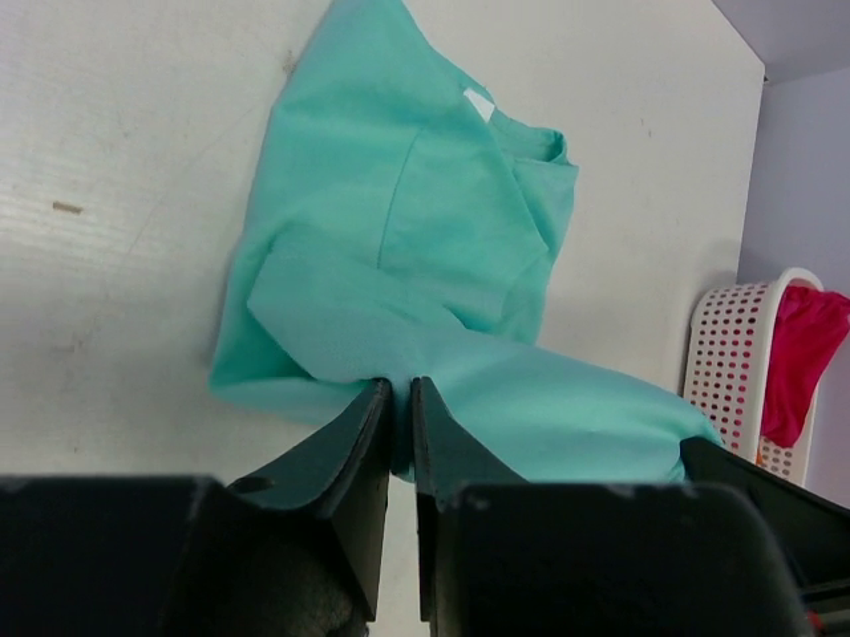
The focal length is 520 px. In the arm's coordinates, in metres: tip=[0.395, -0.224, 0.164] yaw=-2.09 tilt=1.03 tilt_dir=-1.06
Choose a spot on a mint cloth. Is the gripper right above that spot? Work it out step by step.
Mint cloth: at (412, 209)
Where the gripper would land: (234, 345)
Offset right in the image: about 0.109 m
Offset up in the image: about 0.076 m
Image right, in the arm's axes = (cos(yaw), sin(yaw)) = (cos(-2.09), sin(-2.09)) = (-0.496, -0.868)
Image up, in the arm's axes = (-sin(yaw), cos(yaw)) = (0.868, -0.496)
Move = offset right * image right + offset up * image up = 0.109 * (-0.496, -0.868) + 0.076 * (0.868, -0.496) = (0.012, -0.132) m
New position = tip + move = (0.395, -0.224) + (0.012, -0.132) = (0.407, -0.356) m
Distance to move = sqrt(0.012^2 + (-0.132)^2) = 0.133 m
Lined up (within 0.02 m)? 0.133 >= 0.02, so no
